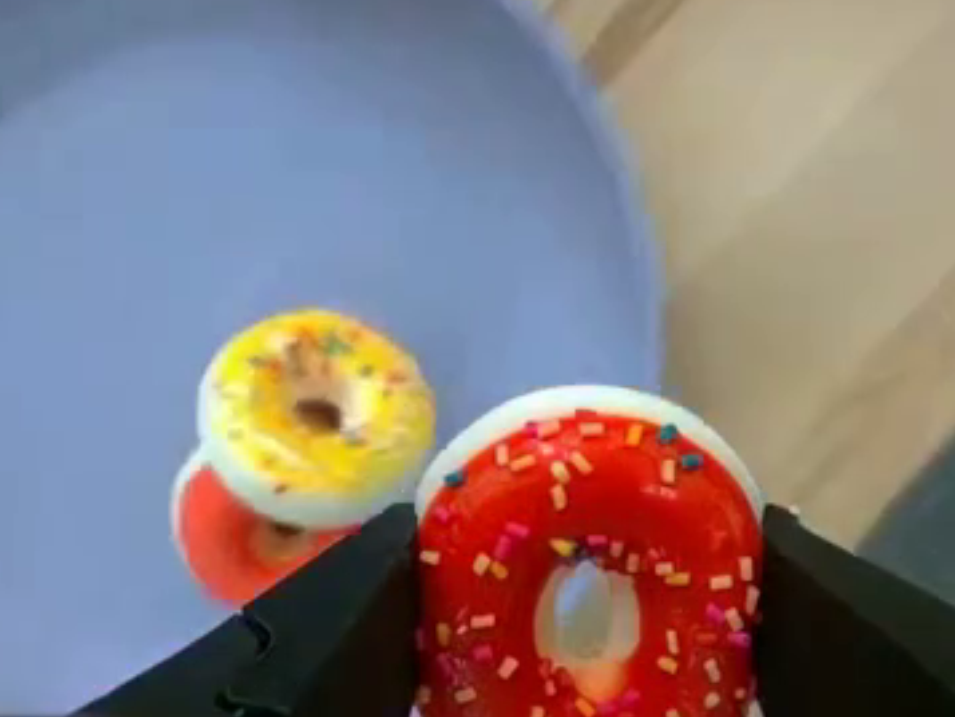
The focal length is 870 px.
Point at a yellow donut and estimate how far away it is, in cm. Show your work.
Location: (316, 399)
Edges: (280, 521), (348, 318)
Apparent span = sqrt((348 - 280)**2 + (521 - 318)**2) = 214 px
Real span ~ 4.5 cm
Distance from the camera = focal length * real span / apparent span = 870 * 4.5 / 214 = 18.3 cm
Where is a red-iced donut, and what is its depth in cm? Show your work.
Location: (592, 477)
Edges: (423, 603), (755, 603)
Apparent span = 755 - 423 = 332 px
Real span ~ 3.5 cm
Distance from the camera = focal length * real span / apparent span = 870 * 3.5 / 332 = 9.2 cm
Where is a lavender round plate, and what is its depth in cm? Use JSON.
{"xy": [92, 132], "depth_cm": 18.7}
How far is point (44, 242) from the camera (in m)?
0.192
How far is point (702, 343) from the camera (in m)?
0.210
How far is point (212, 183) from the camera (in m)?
0.192
